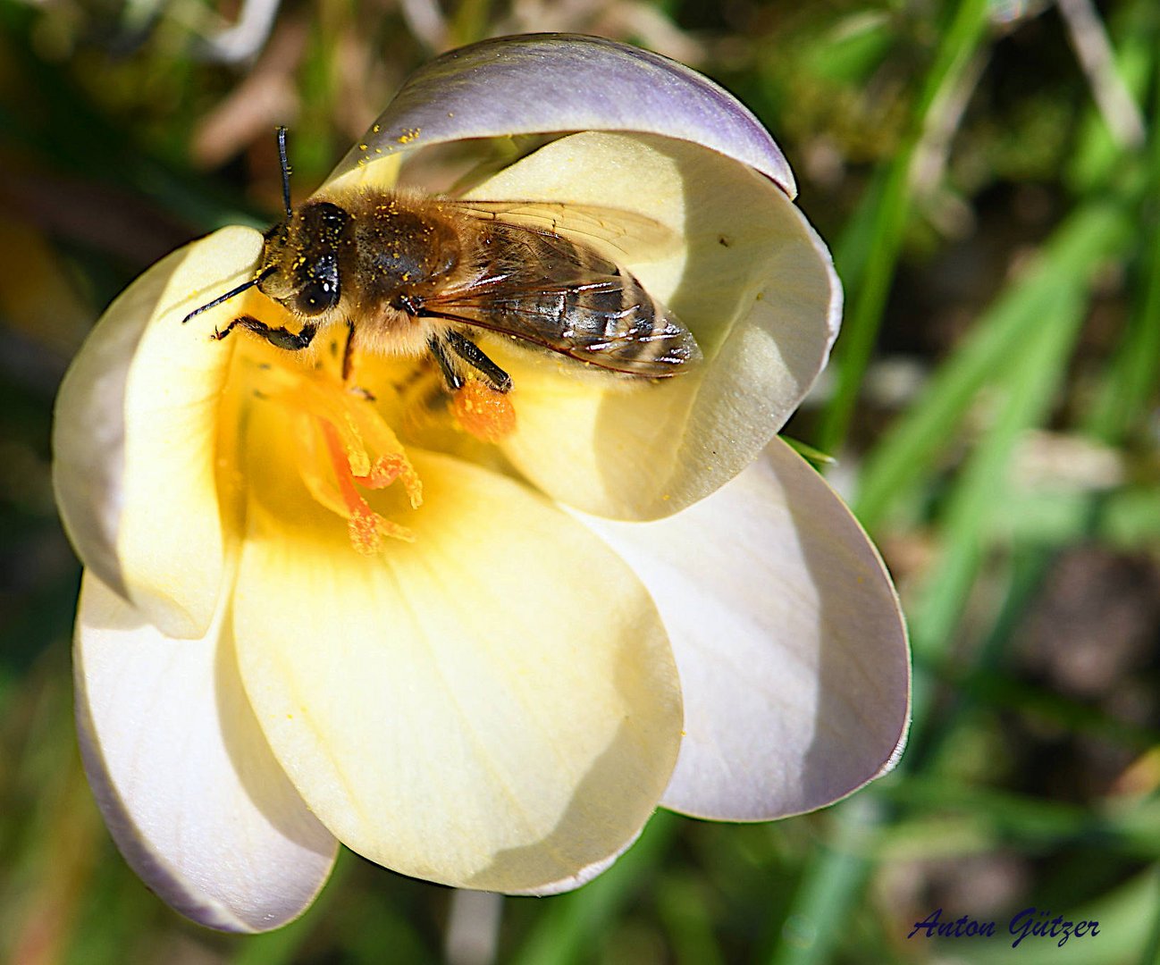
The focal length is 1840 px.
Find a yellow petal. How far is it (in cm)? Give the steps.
Location: (458, 679)
Endpoints: (246, 540), (650, 811)
Size in pixels = sqrt((650 - 246)^2 + (811 - 540)^2) = 486 px
Real size: about 1.5 cm
Distance = focal length * real size / size in pixels = 1840 * 1.5 / 486 = 5.7 cm
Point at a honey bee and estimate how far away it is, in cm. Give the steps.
Location: (462, 284)
Endpoints: (190, 312), (695, 339)
Size in pixels = sqrt((695 - 190)^2 + (339 - 312)^2) = 506 px
Real size: about 1.5 cm
Distance = focal length * real size / size in pixels = 1840 * 1.5 / 506 = 5.5 cm
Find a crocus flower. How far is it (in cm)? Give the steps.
Location: (472, 536)
Endpoints: (104, 808), (834, 279)
Size in pixels = sqrt((834 - 104)^2 + (808 - 279)^2) = 902 px
Real size: about 2.8 cm
Distance = focal length * real size / size in pixels = 1840 * 2.8 / 902 = 5.7 cm
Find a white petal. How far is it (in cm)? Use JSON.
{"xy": [153, 436], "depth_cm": 5.1}
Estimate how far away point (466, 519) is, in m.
0.061
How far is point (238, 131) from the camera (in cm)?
7.7
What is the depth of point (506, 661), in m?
0.058
